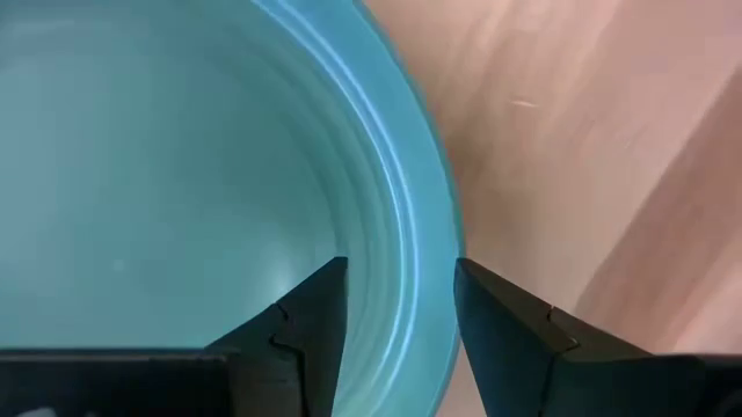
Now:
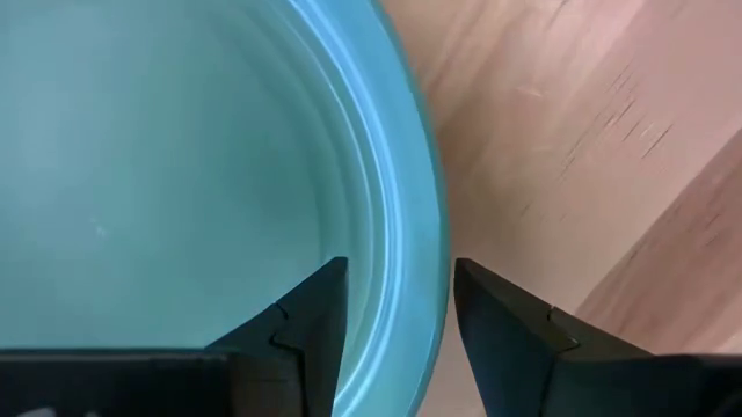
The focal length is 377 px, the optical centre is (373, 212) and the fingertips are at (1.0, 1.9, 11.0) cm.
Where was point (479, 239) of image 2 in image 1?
[486, 236]
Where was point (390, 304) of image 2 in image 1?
[410, 302]
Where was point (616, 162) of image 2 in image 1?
[601, 160]
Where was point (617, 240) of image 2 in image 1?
[608, 227]
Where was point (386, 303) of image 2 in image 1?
[407, 302]
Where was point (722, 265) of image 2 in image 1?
[700, 239]
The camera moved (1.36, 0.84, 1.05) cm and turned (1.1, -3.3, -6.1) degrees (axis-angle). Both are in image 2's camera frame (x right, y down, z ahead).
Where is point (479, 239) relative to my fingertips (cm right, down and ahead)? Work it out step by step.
Match in image 1: (486, 236)
Lens distortion: small
Corrected for the turn = (486, 236) rotated by (-1.1, 3.3, 6.1) degrees = (507, 257)
Shift in x = 507 - 479 = 28 px
Pixels from centre = 507 - 373 = 134 px
Depth = (focal length × move right - pixels from centre × move ahead) / shift = (377 × 1.36 - 134 × 1.05) / 28 = (512.72 - 140.7) / 28 = 372.02 / 28 = 13.3 cm
Right of the camera = (x - centre x) × depth / focal length = (479 - 373) × 13.3 / 377 = 3.7 cm
Down from the camera = (y - centre y) × depth / focal length = (239 - 212) × 13.3 / 377 = 1.0 cm
From the fingertips = (right, down, depth) - fingertips = (3.7, 1.0, 13.3) - (1.0, 1.9, 11.0) = (2.7, -0.9, 2.3) cm
Between the fingers? no
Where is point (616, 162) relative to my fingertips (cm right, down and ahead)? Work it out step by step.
Match in image 1: (601, 160)
Lens distortion: small
Corrected for the turn = (601, 160) rotated by (-1.1, 3.3, 6.1) degrees = (635, 192)
Shift in y = 192 - 162 = 30 px
Pixels from centre = 192 - 212 = -20 px
Depth = (focal length × move down - pixels from centre × move ahead) / shift = (377 × 0.84 - (-20) × 1.05) / 30 = (316.68 - (-21)) / 30 = 337.68 / 30 = 11.3 cm
Right of the camera = (x - centre x) × depth / focal length = (616 - 373) × 11.3 / 377 = 7.3 cm
Down from the camera = (y - centre y) × depth / focal length = (162 - 212) × 11.3 / 377 = -1.5 cm
From the fingertips = (right, down, depth) - fingertips = (7.3, -1.5, 11.3) - (1.0, 1.9, 11.0) = (6.3, -3.4, 0.3) cm
Between the fingers? no
